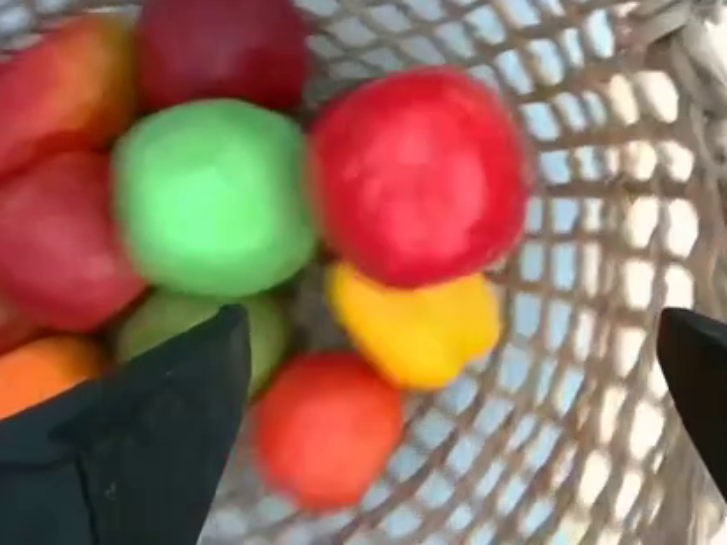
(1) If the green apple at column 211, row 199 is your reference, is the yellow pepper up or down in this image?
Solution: down
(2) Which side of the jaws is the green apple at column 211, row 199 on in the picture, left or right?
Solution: left
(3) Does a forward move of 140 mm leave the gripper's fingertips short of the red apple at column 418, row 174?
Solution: No.
